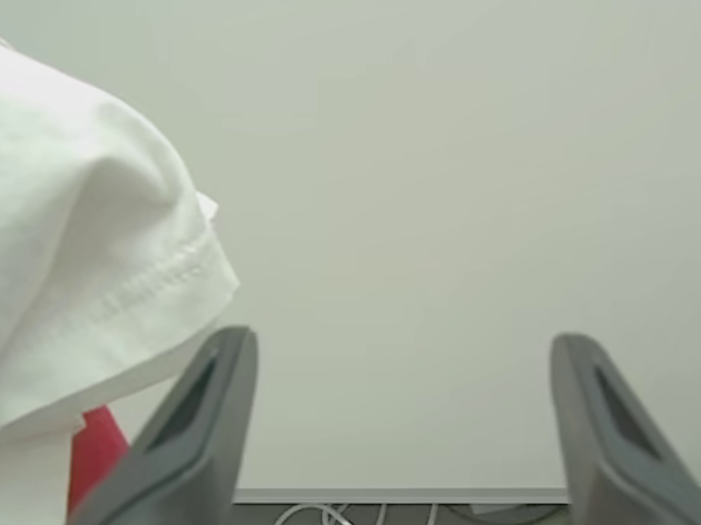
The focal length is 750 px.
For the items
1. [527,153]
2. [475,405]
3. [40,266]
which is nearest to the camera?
[40,266]

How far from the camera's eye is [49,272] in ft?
0.469

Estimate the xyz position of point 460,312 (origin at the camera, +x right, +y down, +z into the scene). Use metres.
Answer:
(0.109, 0.051, 0.745)

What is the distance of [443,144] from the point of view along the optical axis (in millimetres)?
692

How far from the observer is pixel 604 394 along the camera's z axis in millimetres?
91

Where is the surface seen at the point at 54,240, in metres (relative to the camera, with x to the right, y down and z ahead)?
(-0.053, -0.004, 0.137)

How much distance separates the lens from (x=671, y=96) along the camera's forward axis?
0.640 metres

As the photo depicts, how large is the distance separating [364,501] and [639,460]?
0.805m

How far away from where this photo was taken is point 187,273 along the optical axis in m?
0.150

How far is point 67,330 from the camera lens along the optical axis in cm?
14.5

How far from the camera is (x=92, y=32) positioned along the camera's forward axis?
0.721m

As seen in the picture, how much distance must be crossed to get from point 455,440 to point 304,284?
9.27 inches

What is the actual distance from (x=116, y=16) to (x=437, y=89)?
0.983 ft

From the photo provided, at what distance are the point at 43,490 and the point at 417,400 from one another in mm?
647

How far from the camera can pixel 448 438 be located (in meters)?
0.797

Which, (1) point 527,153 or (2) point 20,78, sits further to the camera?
(1) point 527,153

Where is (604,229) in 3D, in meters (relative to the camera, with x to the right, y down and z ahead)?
(0.237, -0.031, 0.689)

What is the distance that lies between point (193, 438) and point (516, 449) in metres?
0.750

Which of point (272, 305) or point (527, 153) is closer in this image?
point (527, 153)

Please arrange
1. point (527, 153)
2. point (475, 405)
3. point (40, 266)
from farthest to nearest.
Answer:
point (475, 405) > point (527, 153) > point (40, 266)

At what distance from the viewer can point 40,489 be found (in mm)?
163

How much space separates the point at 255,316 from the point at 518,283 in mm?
274

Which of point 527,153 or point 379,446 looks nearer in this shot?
point 527,153
